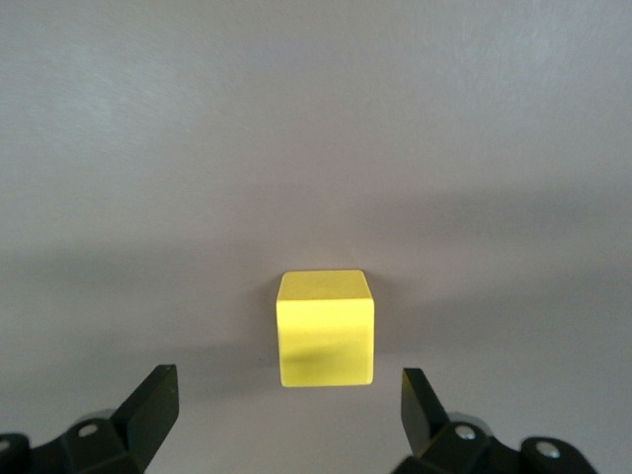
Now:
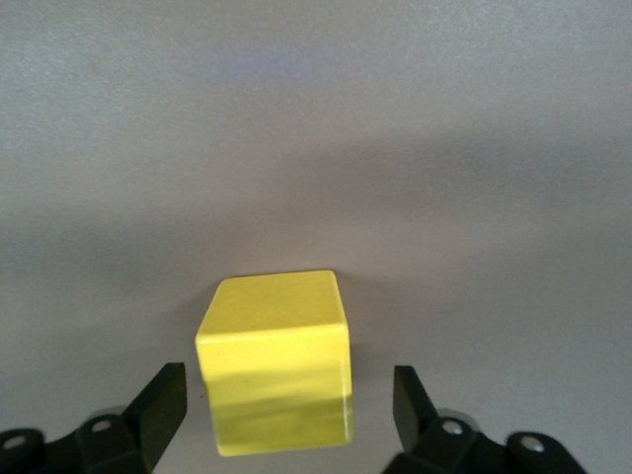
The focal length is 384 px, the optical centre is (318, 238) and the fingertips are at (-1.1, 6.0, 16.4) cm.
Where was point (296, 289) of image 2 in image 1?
[338, 280]
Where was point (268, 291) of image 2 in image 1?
[318, 280]
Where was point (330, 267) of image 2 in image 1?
[360, 268]
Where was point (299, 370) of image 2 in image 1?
[340, 327]
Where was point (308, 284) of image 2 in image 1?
[346, 277]
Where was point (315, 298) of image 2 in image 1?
[351, 285]
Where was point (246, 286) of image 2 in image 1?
[303, 276]
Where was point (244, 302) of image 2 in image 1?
[303, 285]
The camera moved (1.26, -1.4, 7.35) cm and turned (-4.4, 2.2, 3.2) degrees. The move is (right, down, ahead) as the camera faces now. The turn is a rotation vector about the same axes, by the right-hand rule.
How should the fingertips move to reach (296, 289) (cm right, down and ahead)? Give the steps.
Same point in image 1: (338, 280)
Lens distortion: small
Corrected for the turn = (338, 280) rotated by (4.4, -2.2, -3.2) degrees = (325, 250)
Parallax in y = 250 - 289 = -39 px
Pixels from centre = 250 - 238 = 12 px
Depth = (focal length · move down - pixels from centre · move ahead) / parallax = (384 · (-1.4) - 12 · 7.35) / (-39) = (-537.6 - 88.2) / (-39) = -625.8 / (-39) = 16.0 cm
Right of the camera = (x - centre x) · depth / focal length = (296 - 318) · 16.0 / 384 = -0.9 cm
Down from the camera = (y - centre y) · depth / focal length = (289 - 238) · 16.0 / 384 = 2.1 cm
From the fingertips = (right, down, depth) - fingertips = (-0.9, 2.1, 16.0) - (-1.1, 6.0, 16.4) = (0.2, -3.9, -0.4) cm
Between the fingers? no
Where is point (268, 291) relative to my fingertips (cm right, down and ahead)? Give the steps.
Same point in image 1: (318, 280)
Lens distortion: small
Corrected for the turn = (318, 280) rotated by (4.4, -2.2, -3.2) degrees = (305, 251)
Parallax in y = 251 - 291 = -40 px
Pixels from centre = 251 - 238 = 13 px
Depth = (focal length · move down - pixels from centre · move ahead) / parallax = (384 · (-1.4) - 13 · 7.35) / (-40) = (-537.6 - 95.55) / (-40) = -633.15 / (-40) = 15.8 cm
Right of the camera = (x - centre x) · depth / focal length = (268 - 318) · 15.8 / 384 = -2.1 cm
Down from the camera = (y - centre y) · depth / focal length = (291 - 238) · 15.8 / 384 = 2.2 cm
From the fingertips = (right, down, depth) - fingertips = (-2.1, 2.2, 15.8) - (-1.1, 6.0, 16.4) = (-1.0, -3.8, -0.6) cm
Between the fingers? no
